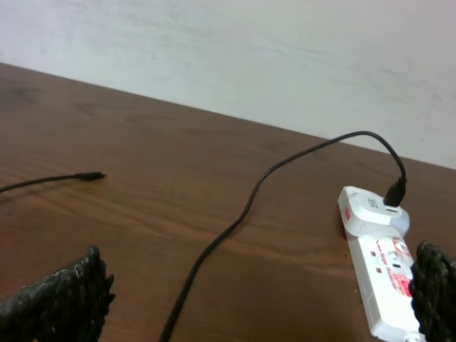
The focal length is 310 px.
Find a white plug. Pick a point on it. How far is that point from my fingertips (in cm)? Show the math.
Where the fingertips would meet: at (254, 282), depth ~ 9.5 cm
White plug: at (376, 222), depth ~ 33.9 cm
Forward = object depth - fingertip depth = 33.9 - 9.5 = 24.4 cm
Right of the fingertips ~ 13.5 cm
Down from the fingertips ~ 2.4 cm
Total distance = sqrt(forward**2 + right**2 + down**2) = sqrt(24.4**2 + 13.5**2 + 2.4**2) = 28.0 cm
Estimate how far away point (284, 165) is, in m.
0.492
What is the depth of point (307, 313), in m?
0.275
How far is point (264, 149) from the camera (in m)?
0.527
